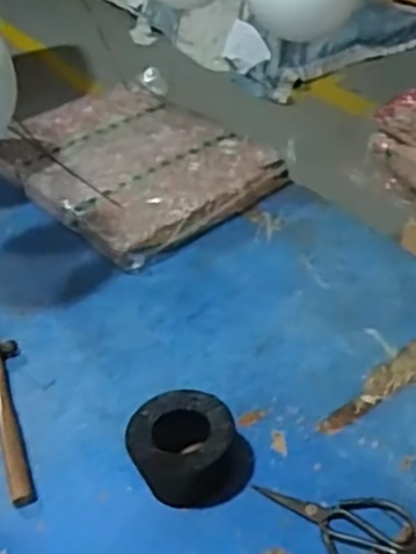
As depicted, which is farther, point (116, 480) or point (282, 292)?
point (282, 292)

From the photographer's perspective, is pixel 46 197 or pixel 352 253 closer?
pixel 352 253

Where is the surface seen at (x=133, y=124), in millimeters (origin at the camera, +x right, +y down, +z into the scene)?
(-146, -304, 1510)

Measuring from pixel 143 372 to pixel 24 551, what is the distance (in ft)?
0.938

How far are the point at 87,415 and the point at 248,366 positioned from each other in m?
0.219

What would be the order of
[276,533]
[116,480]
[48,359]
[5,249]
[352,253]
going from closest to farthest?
[276,533] → [116,480] → [48,359] → [352,253] → [5,249]

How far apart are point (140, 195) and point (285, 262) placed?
0.270 m

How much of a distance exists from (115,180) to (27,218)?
7.10 inches

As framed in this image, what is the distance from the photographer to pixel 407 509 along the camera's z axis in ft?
2.372

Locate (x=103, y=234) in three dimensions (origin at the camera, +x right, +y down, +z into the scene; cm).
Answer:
(-16.4, -6.4, 117.6)

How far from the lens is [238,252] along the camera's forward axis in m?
1.159

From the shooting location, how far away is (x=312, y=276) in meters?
1.093

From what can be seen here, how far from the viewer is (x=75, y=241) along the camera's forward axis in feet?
4.110

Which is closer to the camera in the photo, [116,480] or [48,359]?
[116,480]

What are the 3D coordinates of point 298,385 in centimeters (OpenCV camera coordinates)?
(11.8, 14.2, 91.4)

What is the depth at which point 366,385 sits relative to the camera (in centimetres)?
89.4

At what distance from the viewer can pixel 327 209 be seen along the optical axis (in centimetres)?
123.8

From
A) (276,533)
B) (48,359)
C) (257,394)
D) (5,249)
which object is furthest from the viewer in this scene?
(5,249)

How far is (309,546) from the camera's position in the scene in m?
0.716

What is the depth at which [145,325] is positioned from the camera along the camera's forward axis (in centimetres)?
105.1

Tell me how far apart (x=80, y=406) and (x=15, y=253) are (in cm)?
41.4

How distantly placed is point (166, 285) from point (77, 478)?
371mm

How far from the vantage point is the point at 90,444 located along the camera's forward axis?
872mm
